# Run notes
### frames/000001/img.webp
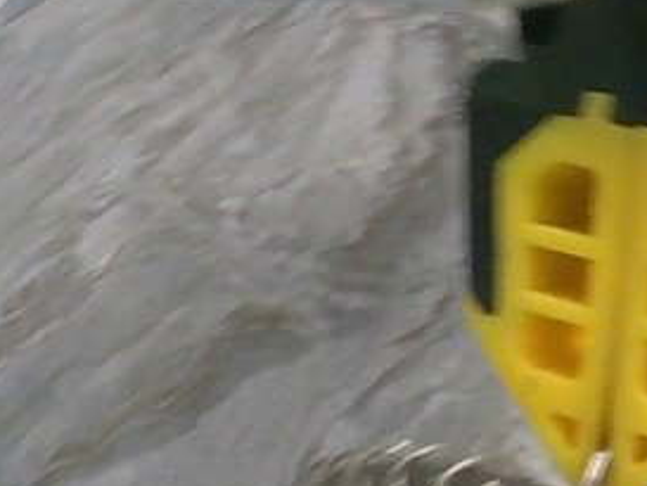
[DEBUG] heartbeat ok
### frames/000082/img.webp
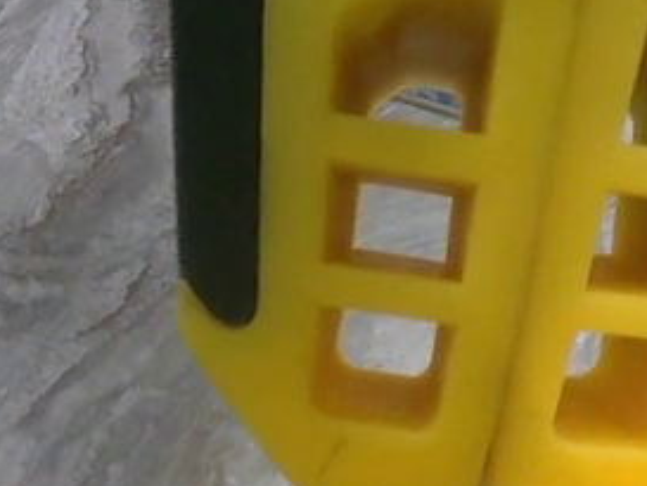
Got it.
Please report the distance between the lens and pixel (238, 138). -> 65 millimetres
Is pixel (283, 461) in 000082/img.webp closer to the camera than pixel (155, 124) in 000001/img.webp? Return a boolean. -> true
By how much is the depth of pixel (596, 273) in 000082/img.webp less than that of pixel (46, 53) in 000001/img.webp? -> 624 millimetres
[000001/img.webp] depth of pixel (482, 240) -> 142 millimetres
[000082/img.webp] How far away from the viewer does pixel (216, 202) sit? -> 67 millimetres
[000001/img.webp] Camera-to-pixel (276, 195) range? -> 500 millimetres
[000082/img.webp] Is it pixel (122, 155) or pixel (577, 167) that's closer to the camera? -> pixel (577, 167)
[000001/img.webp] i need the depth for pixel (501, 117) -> 134 millimetres
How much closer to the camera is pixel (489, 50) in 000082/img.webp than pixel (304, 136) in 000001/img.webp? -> 468 millimetres
